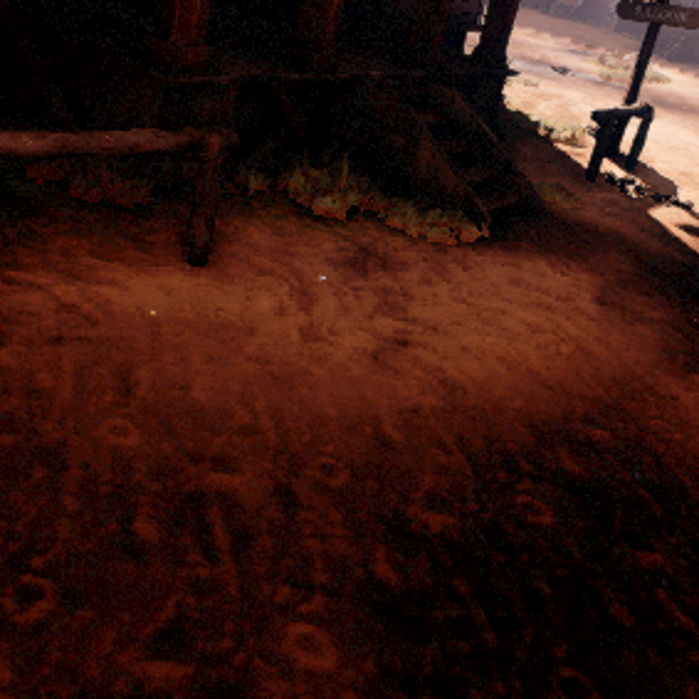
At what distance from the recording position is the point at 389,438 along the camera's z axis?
163 inches

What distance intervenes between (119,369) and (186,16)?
3.10m

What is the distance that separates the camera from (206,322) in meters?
4.79

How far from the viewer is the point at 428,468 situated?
3.99m

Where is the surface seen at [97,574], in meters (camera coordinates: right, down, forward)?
(-0.92, 0.81, 3.06)

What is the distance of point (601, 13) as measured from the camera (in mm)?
39072

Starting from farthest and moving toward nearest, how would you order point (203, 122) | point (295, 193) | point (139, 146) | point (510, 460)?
point (295, 193) > point (203, 122) > point (139, 146) > point (510, 460)

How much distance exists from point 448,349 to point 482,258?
5.82ft

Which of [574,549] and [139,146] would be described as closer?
[574,549]

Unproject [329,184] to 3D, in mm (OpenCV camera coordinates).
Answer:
(-166, -1511, 7010)

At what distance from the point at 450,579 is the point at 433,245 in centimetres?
380

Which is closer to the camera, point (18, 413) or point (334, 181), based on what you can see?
point (18, 413)

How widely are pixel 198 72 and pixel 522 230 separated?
3.36 meters

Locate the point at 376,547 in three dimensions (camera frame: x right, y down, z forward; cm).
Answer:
(12, 82, 345)

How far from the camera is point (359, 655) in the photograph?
2965 mm

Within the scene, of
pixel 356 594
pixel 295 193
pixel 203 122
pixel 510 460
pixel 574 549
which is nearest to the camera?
pixel 356 594

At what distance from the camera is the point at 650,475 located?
432 cm

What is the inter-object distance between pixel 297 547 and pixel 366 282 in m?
2.71

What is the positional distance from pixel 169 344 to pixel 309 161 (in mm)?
3707

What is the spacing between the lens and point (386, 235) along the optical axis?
260 inches

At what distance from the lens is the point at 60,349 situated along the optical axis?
4.24 meters

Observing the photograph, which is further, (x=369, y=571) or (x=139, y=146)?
(x=139, y=146)

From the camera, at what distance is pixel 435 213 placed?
710cm
